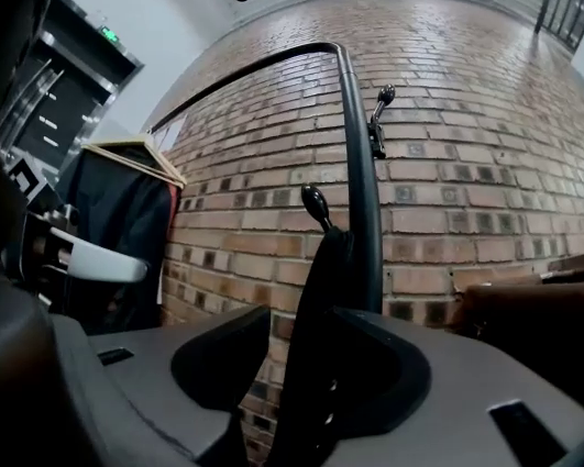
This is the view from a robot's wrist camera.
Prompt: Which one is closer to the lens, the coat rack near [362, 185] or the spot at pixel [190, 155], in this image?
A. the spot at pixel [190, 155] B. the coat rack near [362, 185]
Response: B

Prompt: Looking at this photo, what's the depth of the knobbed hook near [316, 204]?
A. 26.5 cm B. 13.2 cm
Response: B

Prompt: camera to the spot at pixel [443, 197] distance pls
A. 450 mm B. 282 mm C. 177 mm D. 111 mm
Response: B

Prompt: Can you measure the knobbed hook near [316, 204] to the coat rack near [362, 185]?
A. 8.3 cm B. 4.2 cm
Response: B

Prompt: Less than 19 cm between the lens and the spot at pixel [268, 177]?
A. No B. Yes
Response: A

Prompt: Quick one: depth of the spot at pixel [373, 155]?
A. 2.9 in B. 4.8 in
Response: B

